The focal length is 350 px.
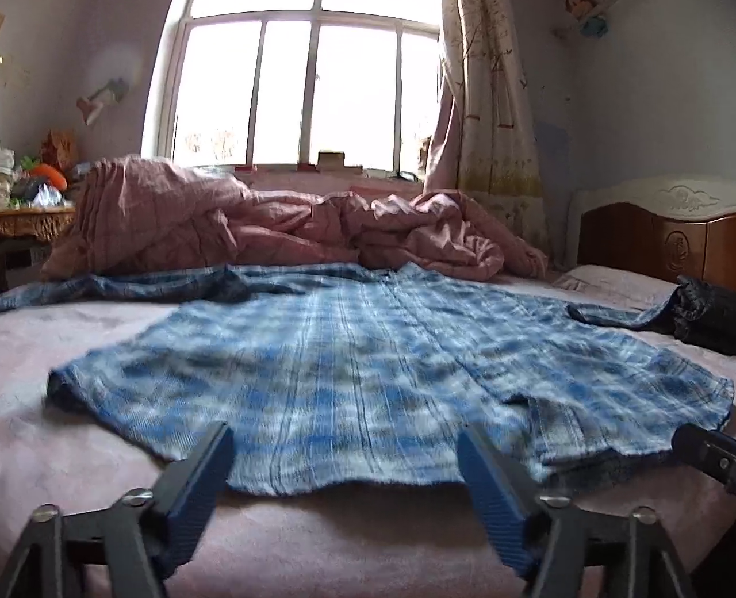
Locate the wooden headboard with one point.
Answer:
(701, 248)

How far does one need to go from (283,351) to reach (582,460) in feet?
0.674

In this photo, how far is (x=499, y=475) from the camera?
7.8cm

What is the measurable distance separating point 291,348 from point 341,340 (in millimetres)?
50

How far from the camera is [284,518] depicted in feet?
0.356

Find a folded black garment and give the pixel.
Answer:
(724, 322)

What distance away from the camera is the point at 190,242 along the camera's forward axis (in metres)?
0.675

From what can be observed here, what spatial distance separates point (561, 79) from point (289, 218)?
1830mm

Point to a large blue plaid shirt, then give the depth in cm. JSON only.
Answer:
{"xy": [374, 374], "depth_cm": 23.7}

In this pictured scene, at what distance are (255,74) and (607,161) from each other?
183.8 cm

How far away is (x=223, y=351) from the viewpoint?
230 mm

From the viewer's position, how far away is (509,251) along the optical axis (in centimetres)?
119.4

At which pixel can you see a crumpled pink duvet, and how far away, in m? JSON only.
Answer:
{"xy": [287, 225], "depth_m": 0.898}

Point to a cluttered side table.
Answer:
[0,225]

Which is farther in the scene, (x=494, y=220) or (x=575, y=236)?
(x=575, y=236)

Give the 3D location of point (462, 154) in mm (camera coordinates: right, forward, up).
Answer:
(413, 1399, 626)

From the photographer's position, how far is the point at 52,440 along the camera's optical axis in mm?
114

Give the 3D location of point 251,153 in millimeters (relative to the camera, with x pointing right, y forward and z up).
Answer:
(-553, 1556, 726)

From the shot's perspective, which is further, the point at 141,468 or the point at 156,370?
the point at 156,370

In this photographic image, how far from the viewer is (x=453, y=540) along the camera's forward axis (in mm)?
105

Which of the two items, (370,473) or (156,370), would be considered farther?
(156,370)

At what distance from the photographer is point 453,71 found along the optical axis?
52.58 inches
